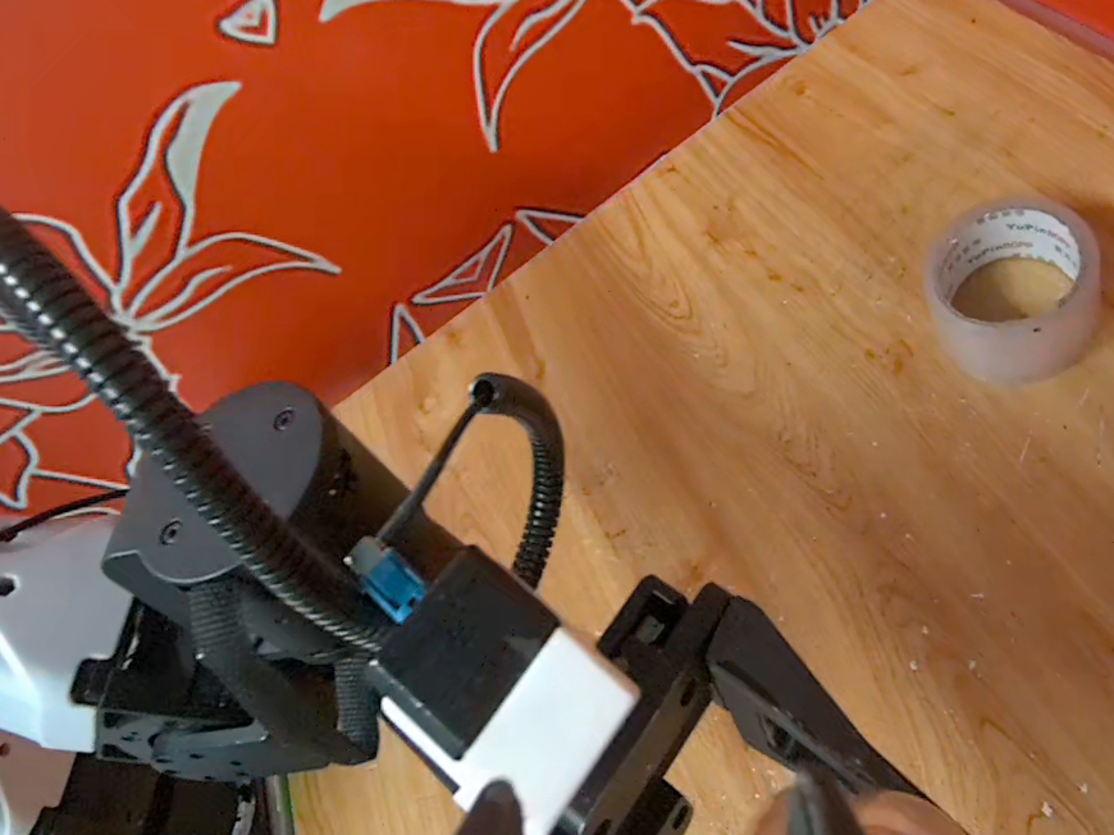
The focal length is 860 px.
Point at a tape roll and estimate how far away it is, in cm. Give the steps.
Location: (1012, 352)
Edges: (1012, 199), (1012, 383)
Apparent size = 383 - 199 = 184 px
Real size: about 10.4 cm
Distance from the camera = focal length * real size / apparent size = 860 * 10.4 / 184 = 48.6 cm
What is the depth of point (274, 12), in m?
0.601
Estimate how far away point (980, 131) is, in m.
0.610
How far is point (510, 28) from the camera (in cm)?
68.0
